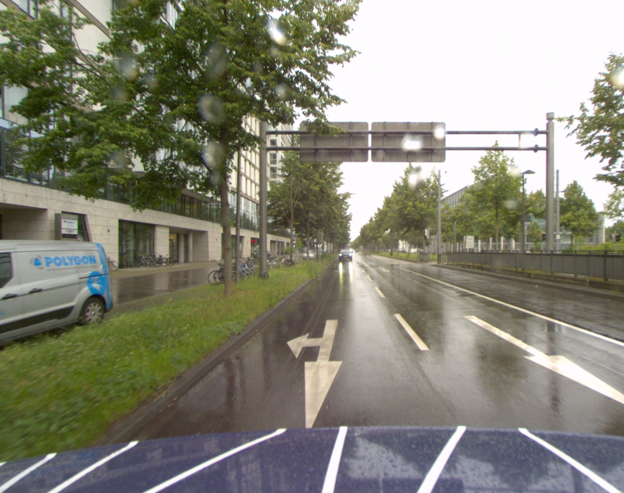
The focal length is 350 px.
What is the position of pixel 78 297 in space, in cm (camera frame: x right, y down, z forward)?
(-442, 98, 715)

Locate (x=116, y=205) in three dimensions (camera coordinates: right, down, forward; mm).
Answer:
(-13527, -2881, 26141)

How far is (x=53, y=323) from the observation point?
653 centimetres

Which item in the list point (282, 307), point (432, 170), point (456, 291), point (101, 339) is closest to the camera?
point (101, 339)

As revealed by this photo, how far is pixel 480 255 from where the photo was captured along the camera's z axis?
786 inches

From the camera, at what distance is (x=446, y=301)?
33.9ft

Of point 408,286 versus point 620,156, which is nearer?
point 620,156

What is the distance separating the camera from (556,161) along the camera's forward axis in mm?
13844

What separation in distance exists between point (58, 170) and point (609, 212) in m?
47.9

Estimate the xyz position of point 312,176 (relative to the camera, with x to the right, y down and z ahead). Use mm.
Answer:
(206, -5640, 28578)

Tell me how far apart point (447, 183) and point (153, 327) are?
121ft

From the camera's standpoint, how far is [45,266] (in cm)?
657

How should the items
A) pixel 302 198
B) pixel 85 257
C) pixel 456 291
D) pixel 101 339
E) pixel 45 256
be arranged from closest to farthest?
pixel 101 339, pixel 45 256, pixel 85 257, pixel 456 291, pixel 302 198

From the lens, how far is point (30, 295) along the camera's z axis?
616cm

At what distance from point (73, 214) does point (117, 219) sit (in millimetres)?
3764

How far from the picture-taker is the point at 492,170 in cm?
1832

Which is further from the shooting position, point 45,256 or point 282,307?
point 282,307

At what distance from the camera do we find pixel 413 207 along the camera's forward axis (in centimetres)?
3620

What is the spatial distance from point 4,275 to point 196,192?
5819 millimetres

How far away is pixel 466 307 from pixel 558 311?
5.64 m

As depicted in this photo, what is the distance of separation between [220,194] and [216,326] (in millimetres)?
4357

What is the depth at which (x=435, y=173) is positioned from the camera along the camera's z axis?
124ft

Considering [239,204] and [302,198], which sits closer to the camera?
[239,204]
